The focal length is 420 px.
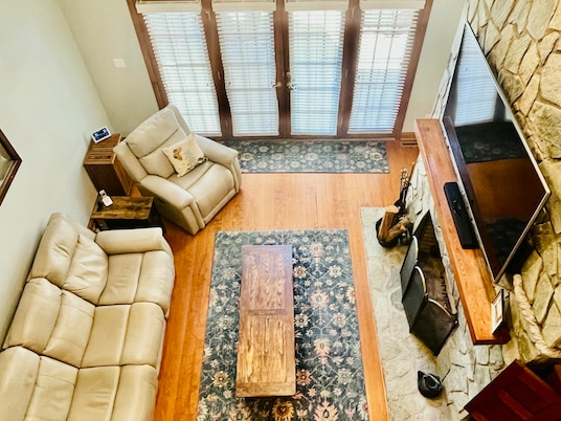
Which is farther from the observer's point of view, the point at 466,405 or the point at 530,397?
the point at 466,405

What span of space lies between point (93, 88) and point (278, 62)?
6.44 ft

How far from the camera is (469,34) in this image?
9.18 feet

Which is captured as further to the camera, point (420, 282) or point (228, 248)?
point (228, 248)

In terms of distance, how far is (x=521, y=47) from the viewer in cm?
229

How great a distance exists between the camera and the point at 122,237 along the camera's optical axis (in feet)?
12.1

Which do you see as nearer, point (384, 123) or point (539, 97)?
point (539, 97)

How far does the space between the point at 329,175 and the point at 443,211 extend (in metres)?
2.01

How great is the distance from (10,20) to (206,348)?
293cm

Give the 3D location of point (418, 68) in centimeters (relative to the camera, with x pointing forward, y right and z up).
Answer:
(430, 142, 146)

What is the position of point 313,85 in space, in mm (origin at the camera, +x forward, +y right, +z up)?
(4492, 355, 1330)

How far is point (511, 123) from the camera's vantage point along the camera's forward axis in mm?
2142

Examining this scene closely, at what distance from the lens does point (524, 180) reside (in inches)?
79.0

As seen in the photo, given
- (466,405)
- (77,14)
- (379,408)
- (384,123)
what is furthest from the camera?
(384,123)

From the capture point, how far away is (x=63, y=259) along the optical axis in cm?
326

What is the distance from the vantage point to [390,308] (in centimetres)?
363

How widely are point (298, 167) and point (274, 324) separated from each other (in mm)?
2135

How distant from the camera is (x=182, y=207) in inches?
154

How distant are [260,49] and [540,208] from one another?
124 inches

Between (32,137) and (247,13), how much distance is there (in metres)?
2.13

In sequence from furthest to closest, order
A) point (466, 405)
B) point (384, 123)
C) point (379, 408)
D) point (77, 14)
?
point (384, 123) → point (77, 14) → point (379, 408) → point (466, 405)

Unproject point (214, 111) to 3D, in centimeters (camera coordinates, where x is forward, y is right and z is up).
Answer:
(479, -74, 111)

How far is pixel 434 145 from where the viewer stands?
3.26 m
